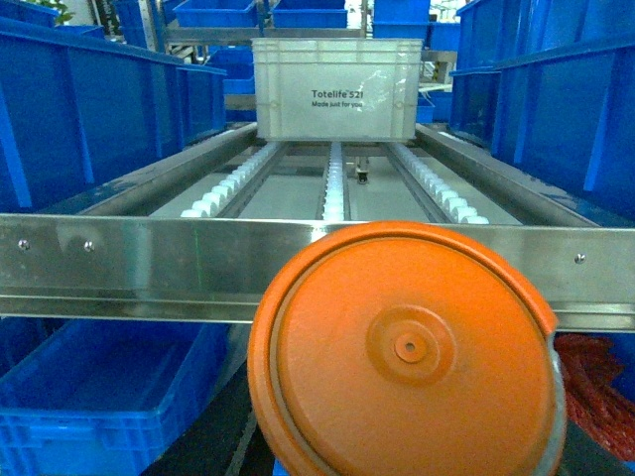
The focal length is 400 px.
Measured in 3D, the distance from the large round orange plastic cap at 408,348 to the surface at 535,340 is two centimetres.
In this image, the depth of the surface at 32,79 is roughly thirty-seven centimetres.
The distance between the lens and the surface at 496,368 is six centimetres.
